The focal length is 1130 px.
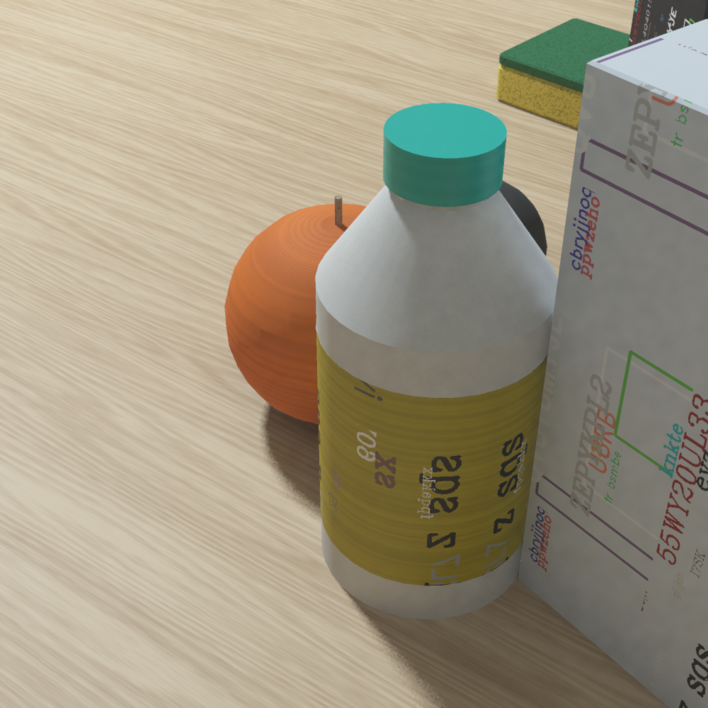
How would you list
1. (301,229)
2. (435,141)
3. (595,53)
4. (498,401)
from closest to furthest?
(435,141)
(498,401)
(301,229)
(595,53)

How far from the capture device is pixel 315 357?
361mm

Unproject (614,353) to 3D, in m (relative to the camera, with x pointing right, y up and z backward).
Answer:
(0.063, 0.000, -0.275)

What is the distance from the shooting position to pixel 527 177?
21.78 inches

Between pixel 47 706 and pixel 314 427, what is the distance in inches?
5.38

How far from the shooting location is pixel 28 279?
48.1 cm

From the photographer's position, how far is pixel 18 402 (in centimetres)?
41.7

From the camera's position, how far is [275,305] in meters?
0.363

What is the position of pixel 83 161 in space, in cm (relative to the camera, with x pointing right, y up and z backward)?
(-13.5, 9.6, -56.5)

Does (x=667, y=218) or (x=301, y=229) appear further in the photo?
(x=301, y=229)

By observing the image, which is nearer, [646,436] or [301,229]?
[646,436]

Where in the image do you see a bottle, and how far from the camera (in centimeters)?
(431, 373), 28.0 centimeters

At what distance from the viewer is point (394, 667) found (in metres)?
0.323

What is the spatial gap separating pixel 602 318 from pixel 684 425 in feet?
0.104

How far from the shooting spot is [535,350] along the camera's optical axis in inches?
11.40

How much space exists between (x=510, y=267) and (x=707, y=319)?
5.3 centimetres

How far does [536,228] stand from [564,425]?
0.147 metres

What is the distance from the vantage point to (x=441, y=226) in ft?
0.901
